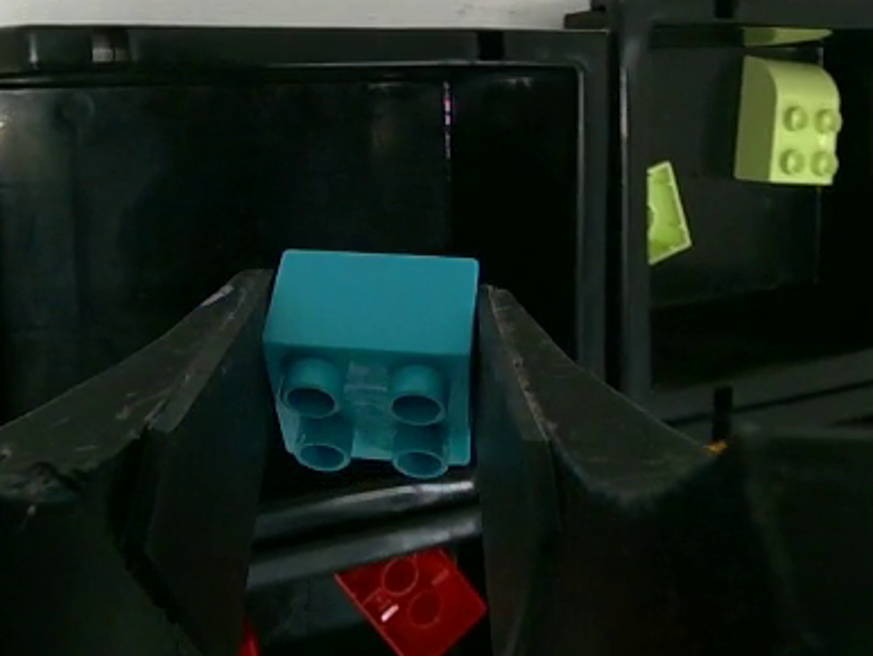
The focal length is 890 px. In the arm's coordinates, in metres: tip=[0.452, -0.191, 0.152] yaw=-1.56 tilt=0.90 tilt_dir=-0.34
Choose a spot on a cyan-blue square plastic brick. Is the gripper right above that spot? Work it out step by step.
Cyan-blue square plastic brick: pixel (369, 320)
Going straight down, the gripper lands at: (370, 301)
Gap right in the image ≈ -0.006 m
Gap up in the image ≈ 0.000 m
Image right, in the arm's axes = (cos(yaw), sin(yaw)) = (cos(-1.56), sin(-1.56)) = (0.011, -1.000)
Image up, in the arm's axes = (-sin(yaw), cos(yaw)) = (1.000, 0.011)
Move = gap right × image right + gap up × image up = -0.006 × (0.011, -1.000) + 0.000 × (1.000, 0.011) = (0.000, 0.006) m
Goal = tip + move = (0.452, -0.191) + (0.000, 0.006) = (0.452, -0.185) m
Length of the move = √(0.000² + 0.006²) = 0.006 m
Lined up (within 0.02 m)? 0.006 < 0.02, so yes
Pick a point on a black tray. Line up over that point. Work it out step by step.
Black tray: pixel (770, 12)
Going straight down, the gripper lands at: (370, 301)
Gap right in the image ≈ 0.141 m
Gap up in the image ≈ 0.065 m
Image right, in the arm's axes = (cos(yaw), sin(yaw)) = (cos(-1.56), sin(-1.56)) = (0.011, -1.000)
Image up, in the arm's axes = (-sin(yaw), cos(yaw)) = (1.000, 0.011)
Move = gap right × image right + gap up × image up = 0.141 × (0.011, -1.000) + 0.065 × (1.000, 0.011) = (0.067, -0.140) m
Goal = tip + move = (0.452, -0.191) + (0.067, -0.140) = (0.519, -0.331) m
Length of the move = √(0.067² + (-0.140)²) = 0.155 m
Already lined up (within 0.02 m)? 0.155 ≥ 0.02, so no
